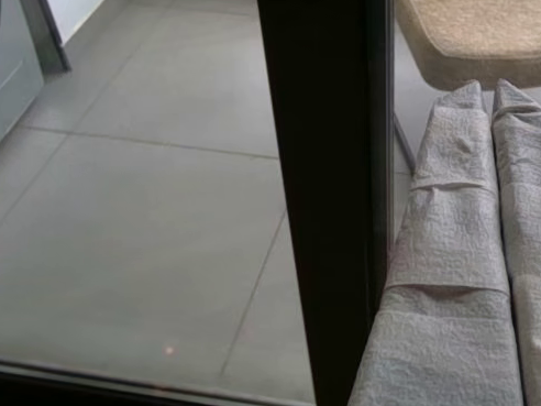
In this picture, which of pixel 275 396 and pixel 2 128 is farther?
pixel 2 128

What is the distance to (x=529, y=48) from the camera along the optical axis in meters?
1.277

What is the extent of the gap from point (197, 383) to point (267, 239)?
345mm

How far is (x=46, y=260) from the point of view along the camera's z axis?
1.612 m

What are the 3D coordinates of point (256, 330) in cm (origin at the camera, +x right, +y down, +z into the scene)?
(-1.4, 24.5, 142.7)

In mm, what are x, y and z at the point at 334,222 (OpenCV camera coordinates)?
(63, 20, 665)

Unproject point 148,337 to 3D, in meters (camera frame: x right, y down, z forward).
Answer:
(-0.213, 0.253, 1.452)

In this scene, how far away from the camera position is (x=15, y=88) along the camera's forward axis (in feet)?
6.023

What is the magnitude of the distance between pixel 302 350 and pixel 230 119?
68.9 cm

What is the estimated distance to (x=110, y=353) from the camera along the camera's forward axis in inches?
56.73

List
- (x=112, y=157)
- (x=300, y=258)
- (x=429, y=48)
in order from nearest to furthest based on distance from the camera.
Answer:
(x=300, y=258), (x=429, y=48), (x=112, y=157)

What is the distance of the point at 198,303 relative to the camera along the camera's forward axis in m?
1.490

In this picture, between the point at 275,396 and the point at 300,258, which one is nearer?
the point at 300,258

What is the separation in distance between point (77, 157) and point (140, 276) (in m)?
0.406

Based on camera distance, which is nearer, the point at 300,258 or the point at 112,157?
the point at 300,258

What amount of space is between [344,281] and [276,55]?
0.911 ft

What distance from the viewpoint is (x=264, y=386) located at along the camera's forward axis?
4.400 ft

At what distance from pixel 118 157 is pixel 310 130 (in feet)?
4.148

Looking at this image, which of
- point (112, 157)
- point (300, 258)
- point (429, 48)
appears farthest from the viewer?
point (112, 157)

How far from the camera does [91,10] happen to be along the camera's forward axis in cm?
210.5

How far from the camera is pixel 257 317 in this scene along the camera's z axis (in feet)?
4.742

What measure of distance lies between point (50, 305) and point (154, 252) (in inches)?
8.46

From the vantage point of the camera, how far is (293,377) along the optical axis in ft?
4.411
